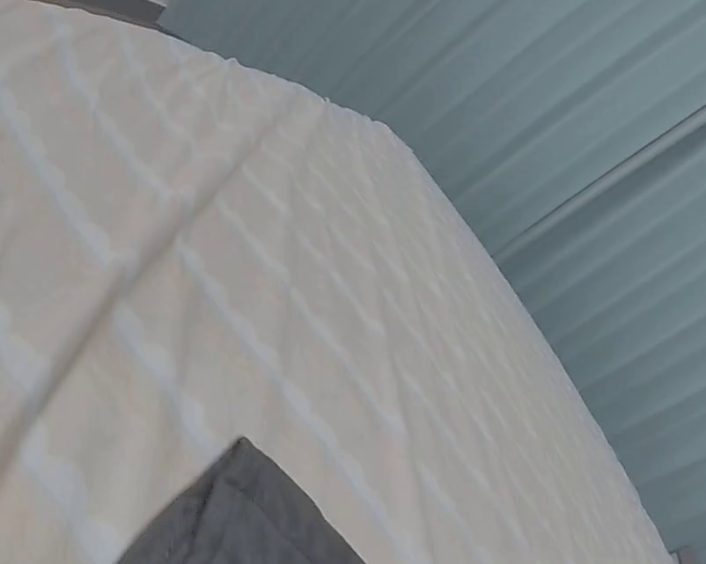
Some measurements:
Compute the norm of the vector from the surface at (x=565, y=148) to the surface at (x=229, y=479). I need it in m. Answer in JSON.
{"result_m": 1.435}
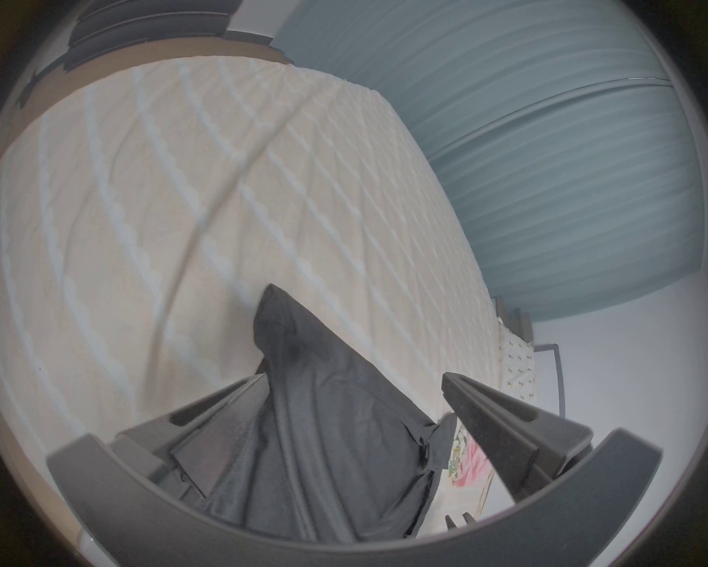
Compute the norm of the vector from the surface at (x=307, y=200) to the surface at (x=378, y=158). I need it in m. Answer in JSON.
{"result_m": 0.316}
